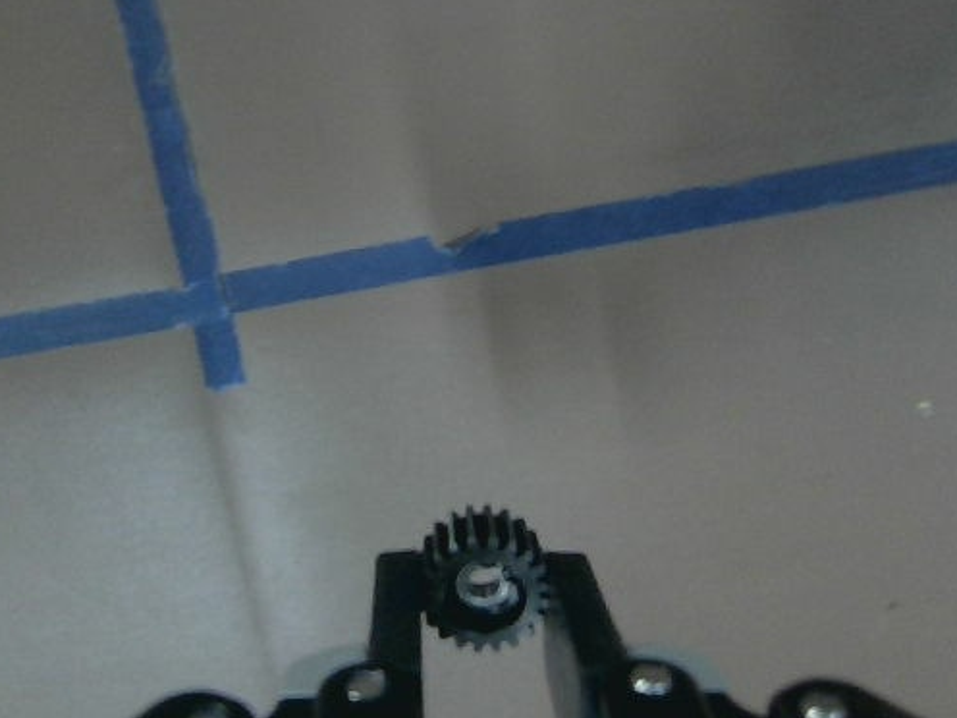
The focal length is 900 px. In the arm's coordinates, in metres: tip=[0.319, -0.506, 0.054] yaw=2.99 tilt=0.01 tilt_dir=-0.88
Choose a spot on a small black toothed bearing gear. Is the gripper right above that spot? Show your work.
Small black toothed bearing gear: pixel (483, 581)
Where the gripper would land: (480, 608)
Gap right in the picture: about 0.000 m
Gap up in the picture: about 0.010 m
Picture right, in the arm's axes = (cos(yaw), sin(yaw)) = (cos(2.99), sin(2.99)) = (-0.989, 0.151)
Picture up, in the arm's axes = (-sin(yaw), cos(yaw)) = (-0.151, -0.989)
Move = gap right * picture right + gap up * picture up = 0.000 * (-0.989, 0.151) + 0.010 * (-0.151, -0.989) = (-0.002, -0.010) m
Goal = tip + move = (0.319, -0.506) + (-0.002, -0.010) = (0.317, -0.516) m
Distance to move = sqrt((-0.002)^2 + (-0.010)^2) = 0.010 m
Lined up (within 0.02 m)? 0.010 < 0.02, so yes
